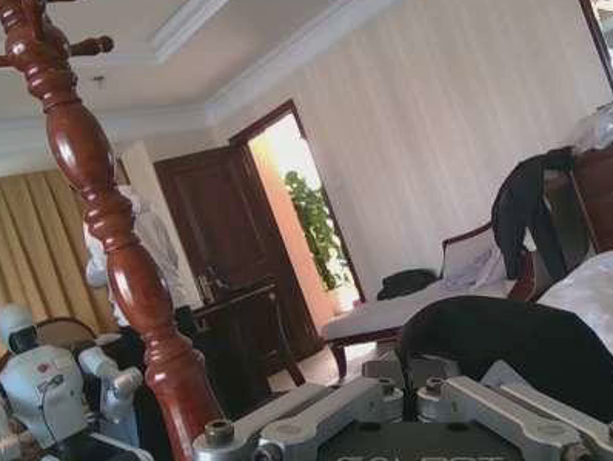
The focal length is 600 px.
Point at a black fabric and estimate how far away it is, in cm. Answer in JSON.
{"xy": [405, 281], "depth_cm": 435.6}
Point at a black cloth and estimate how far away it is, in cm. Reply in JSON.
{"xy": [519, 210], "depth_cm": 297.0}
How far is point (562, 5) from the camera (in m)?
3.412
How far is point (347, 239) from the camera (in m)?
4.934
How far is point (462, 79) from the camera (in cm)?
393.4
